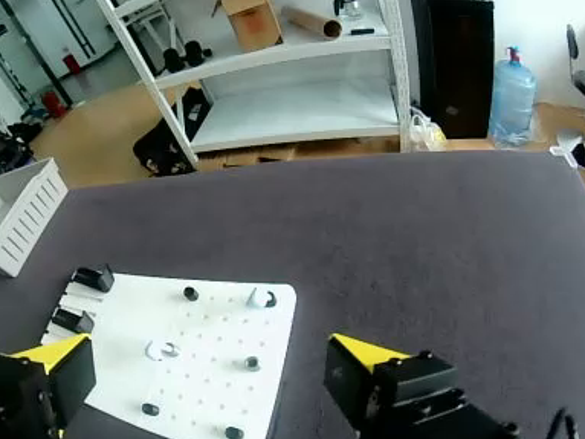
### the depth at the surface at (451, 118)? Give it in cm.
~140.4cm

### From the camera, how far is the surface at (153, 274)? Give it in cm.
~34.3cm

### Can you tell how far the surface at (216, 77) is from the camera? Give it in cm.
~184.0cm

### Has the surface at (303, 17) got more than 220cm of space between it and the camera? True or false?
False

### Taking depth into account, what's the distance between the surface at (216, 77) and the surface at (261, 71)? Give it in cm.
~30.2cm

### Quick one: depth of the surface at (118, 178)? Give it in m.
~1.922m

